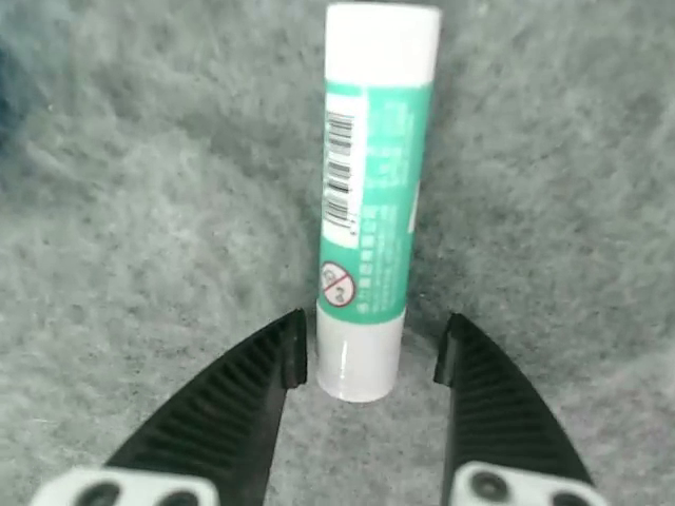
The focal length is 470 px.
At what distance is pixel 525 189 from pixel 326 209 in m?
0.044

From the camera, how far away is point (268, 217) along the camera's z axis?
0.111 meters

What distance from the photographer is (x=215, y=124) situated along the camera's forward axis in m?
0.102

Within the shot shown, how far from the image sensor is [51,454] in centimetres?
14.8

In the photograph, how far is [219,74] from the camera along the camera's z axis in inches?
3.85

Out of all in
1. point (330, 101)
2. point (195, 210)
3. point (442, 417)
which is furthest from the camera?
point (442, 417)

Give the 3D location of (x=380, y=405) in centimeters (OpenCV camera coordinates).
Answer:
(0.9, 4.2, 13.3)

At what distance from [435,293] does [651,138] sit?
0.186 feet

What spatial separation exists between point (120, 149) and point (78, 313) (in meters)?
0.048

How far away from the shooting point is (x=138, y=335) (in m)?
0.127

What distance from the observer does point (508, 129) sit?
0.328 feet

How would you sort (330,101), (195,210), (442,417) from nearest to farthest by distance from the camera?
(330,101), (195,210), (442,417)

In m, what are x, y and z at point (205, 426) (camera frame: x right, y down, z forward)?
(-0.026, 0.032, 0.089)

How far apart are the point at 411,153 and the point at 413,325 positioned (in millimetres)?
49

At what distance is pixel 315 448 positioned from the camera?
0.141 meters

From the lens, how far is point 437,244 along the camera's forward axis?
112mm

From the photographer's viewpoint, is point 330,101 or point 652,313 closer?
point 330,101

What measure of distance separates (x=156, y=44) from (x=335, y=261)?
0.057 m

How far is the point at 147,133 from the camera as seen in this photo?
0.103 m

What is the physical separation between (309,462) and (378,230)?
85 millimetres

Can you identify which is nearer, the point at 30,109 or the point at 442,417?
the point at 30,109

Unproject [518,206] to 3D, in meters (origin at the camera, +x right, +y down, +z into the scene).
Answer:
(0.038, -0.011, 0.107)
